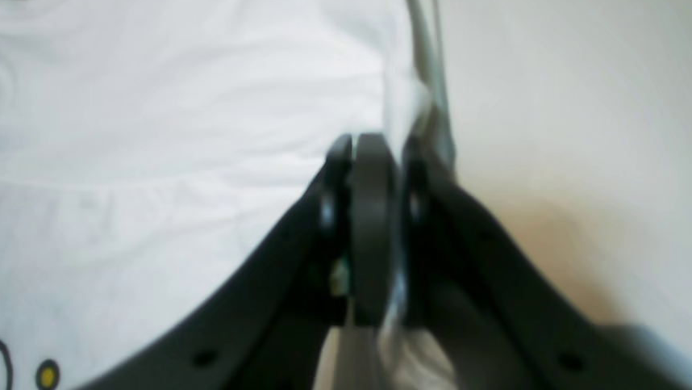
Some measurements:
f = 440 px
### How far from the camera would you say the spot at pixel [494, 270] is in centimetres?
7.2cm

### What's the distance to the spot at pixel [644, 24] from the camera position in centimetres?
9.7cm

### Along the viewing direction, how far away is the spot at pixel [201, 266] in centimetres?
13.3cm

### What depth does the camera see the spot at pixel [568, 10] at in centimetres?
10.5cm

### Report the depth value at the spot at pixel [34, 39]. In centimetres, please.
19.2cm

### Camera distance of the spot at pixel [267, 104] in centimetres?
13.1cm

